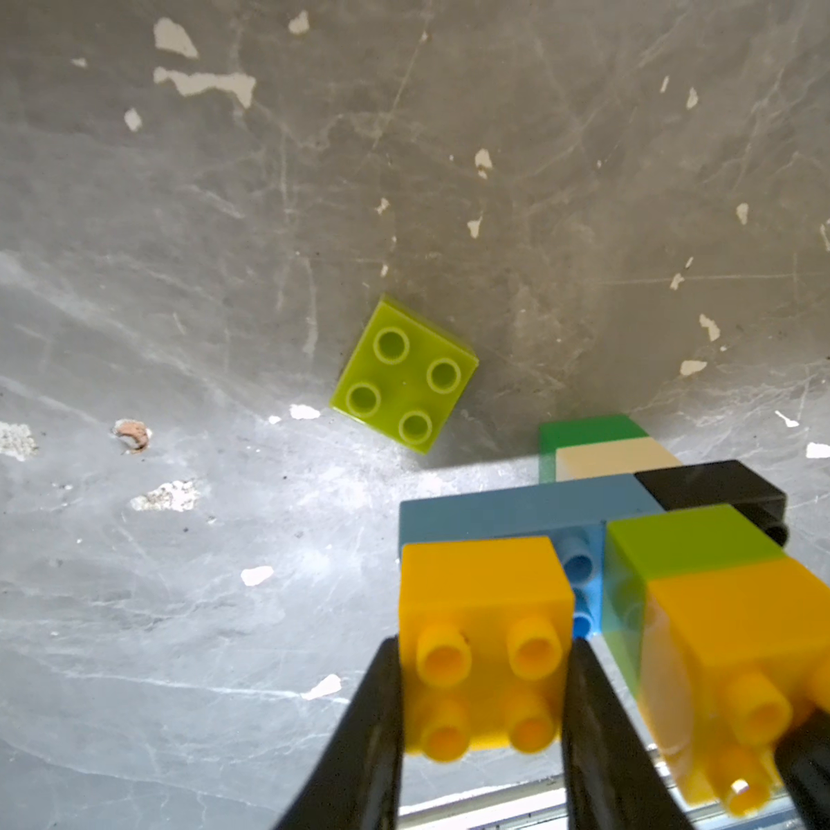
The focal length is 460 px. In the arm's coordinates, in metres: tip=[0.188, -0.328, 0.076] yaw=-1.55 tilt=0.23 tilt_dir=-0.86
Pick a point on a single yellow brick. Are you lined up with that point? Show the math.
Single yellow brick: at (482, 575)
Spot straight below the gripper: (474, 669)
Gap right in the picture ≈ 0.001 m
Gap up in the picture ≈ 0.021 m
Picture right, in the arm's axes = (cos(yaw), sin(yaw)) = (cos(-1.55), sin(-1.55)) = (0.021, -1.000)
Picture up, in the arm's axes = (-sin(yaw), cos(yaw)) = (1.000, 0.021)
Move = gap right * picture right + gap up * picture up = 0.001 * (0.021, -1.000) + 0.021 * (1.000, 0.021) = (0.021, -0.001) m
Target = tip + move = (0.188, -0.328) + (0.021, -0.001) = (0.209, -0.329) m
Length of the move = sqrt(0.021^2 + (-0.001)^2) = 0.021 m
Lined up (within 0.02 m)? 0.021 >= 0.02, so no
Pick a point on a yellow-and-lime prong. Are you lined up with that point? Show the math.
Yellow-and-lime prong: at (741, 611)
Spot straight below the gripper: (474, 669)
Gap right in the picture ≈ 0.044 m
Gap up in the picture ≈ 0.020 m
Picture right, in the arm's axes = (cos(yaw), sin(yaw)) = (cos(-1.55), sin(-1.55)) = (0.021, -1.000)
Picture up, in the arm's axes = (-sin(yaw), cos(yaw)) = (1.000, 0.021)
Move = gap right * picture right + gap up * picture up = 0.044 * (0.021, -1.000) + 0.020 * (1.000, 0.021) = (0.021, -0.044) m
Target = tip + move = (0.188, -0.328) + (0.021, -0.044) = (0.209, -0.372) m
Length of the move = sqrt(0.021^2 + (-0.044)^2) = 0.049 m
Lined up (within 0.02 m)? 0.049 >= 0.02, so no
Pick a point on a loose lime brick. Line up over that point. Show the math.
Loose lime brick: at (404, 374)
Spot straight below the gripper: (474, 669)
Gap right in the picture ≈ -0.011 m
Gap up in the picture ≈ 0.045 m
Picture right, in the arm's axes = (cos(yaw), sin(yaw)) = (cos(-1.55), sin(-1.55)) = (0.021, -1.000)
Picture up, in the arm's axes = (-sin(yaw), cos(yaw)) = (1.000, 0.021)
Move = gap right * picture right + gap up * picture up = -0.011 * (0.021, -1.000) + 0.045 * (1.000, 0.021) = (0.045, 0.012) m
Target = tip + move = (0.188, -0.328) + (0.045, 0.012) = (0.233, -0.316) m
Length of the move = sqrt(0.045^2 + 0.012^2) = 0.047 m
Lined up before the move (within 0.02 m)? 0.047 >= 0.02, so no
